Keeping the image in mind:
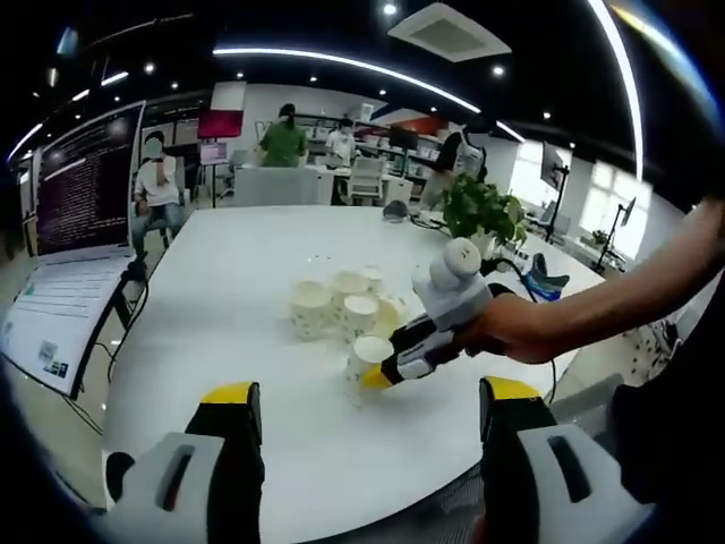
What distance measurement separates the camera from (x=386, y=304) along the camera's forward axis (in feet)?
1.379

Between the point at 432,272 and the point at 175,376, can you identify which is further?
the point at 175,376

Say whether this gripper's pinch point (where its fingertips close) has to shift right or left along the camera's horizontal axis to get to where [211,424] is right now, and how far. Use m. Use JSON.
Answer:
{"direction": "left", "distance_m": 0.054}

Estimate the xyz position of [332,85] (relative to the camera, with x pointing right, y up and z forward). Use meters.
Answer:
(-0.765, 3.951, 3.905)

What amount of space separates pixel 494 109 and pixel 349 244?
17.305ft

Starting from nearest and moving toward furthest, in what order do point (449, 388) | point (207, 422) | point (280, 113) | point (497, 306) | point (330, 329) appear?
point (207, 422)
point (497, 306)
point (449, 388)
point (330, 329)
point (280, 113)

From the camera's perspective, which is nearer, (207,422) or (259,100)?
(207,422)

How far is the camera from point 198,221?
2.643 ft

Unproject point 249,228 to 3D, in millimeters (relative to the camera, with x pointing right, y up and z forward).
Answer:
(-442, 165, 807)

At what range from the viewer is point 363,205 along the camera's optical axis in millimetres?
3268

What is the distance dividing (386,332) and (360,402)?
153mm

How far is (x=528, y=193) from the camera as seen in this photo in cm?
453.6

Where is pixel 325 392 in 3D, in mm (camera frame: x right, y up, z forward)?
(-62, -173, 313)

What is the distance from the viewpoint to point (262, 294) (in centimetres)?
48.6

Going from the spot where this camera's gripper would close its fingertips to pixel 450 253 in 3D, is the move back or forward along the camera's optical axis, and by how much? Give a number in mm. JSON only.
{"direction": "forward", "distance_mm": 81}

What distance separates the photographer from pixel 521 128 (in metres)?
3.961

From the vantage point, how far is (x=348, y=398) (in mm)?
311

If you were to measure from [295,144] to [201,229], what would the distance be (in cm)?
173.3

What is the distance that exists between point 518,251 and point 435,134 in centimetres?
591.7

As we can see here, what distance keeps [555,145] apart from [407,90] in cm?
365.1

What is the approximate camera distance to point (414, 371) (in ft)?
0.779

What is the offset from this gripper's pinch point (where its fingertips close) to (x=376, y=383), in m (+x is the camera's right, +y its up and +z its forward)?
(0.012, -0.080, 0.139)

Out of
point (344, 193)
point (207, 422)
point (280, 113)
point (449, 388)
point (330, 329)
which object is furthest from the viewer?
point (344, 193)

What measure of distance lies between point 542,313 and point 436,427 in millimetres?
217

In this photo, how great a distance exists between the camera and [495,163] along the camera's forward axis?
16.723 ft

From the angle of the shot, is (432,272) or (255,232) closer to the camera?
(432,272)

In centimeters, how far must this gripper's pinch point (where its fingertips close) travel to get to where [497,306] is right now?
15.6
